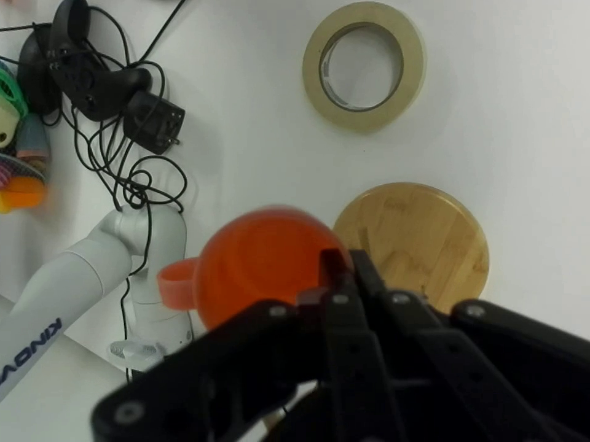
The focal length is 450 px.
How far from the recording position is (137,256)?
1.793 ft

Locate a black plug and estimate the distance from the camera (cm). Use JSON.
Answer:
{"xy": [152, 120], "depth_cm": 50.6}

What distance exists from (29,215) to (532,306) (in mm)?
707

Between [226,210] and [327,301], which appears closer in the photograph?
[327,301]

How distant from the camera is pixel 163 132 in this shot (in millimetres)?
513

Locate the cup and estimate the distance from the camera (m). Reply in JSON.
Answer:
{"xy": [257, 264], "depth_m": 0.175}

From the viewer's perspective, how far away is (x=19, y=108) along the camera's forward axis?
0.578 metres

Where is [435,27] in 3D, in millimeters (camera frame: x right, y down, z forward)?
(125, -174, 418)

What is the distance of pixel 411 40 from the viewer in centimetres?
40.8

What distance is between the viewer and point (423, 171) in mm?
457

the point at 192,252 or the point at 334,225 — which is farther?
the point at 192,252

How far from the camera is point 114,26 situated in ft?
1.794

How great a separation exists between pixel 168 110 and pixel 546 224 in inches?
15.93

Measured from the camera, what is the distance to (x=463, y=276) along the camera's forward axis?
1.505ft

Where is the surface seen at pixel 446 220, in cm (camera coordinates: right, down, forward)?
(14.5, -0.1, 44.8)

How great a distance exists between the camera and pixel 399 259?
0.476 meters

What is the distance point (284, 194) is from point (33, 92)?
14.40 inches

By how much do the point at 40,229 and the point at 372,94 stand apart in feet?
1.838

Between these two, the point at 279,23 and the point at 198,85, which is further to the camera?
the point at 198,85
